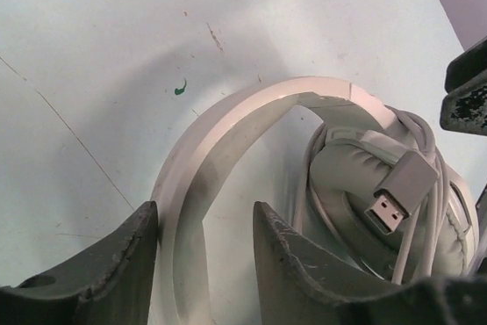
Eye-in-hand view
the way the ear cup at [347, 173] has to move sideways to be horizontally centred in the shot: left.
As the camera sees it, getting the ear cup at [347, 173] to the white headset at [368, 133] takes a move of 0.006m to the right, 0.020m up and 0.013m back.
